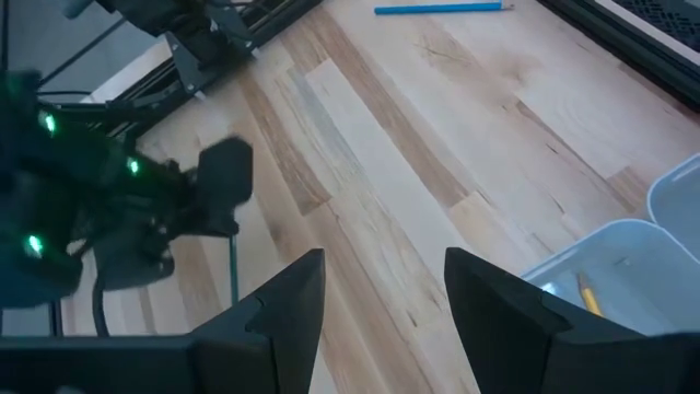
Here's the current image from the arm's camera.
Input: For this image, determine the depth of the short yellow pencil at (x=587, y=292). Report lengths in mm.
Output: Close to 287mm.
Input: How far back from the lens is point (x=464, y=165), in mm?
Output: Depth: 362mm.
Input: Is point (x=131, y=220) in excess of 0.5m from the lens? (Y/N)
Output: N
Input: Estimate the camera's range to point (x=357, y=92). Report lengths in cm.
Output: Close to 44.3cm.
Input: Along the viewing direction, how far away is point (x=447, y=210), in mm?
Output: Close to 352mm.
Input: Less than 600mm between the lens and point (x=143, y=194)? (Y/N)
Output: Y
